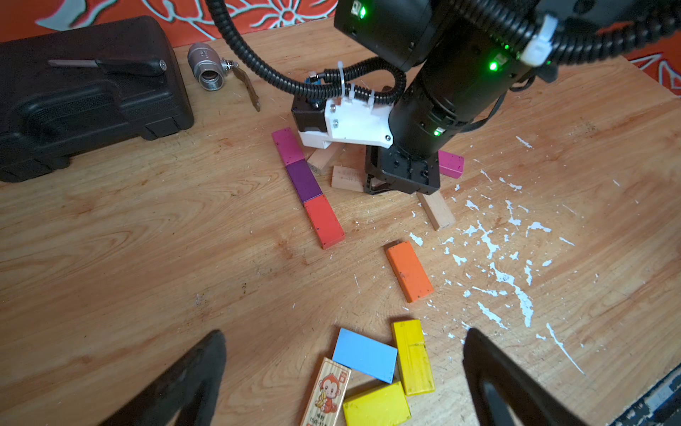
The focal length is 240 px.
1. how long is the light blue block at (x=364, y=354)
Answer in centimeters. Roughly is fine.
6
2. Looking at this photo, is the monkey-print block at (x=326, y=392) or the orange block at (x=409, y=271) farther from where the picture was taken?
orange block
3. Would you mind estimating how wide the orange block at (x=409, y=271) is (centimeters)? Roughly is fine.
3
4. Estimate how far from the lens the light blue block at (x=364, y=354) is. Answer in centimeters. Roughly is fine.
23
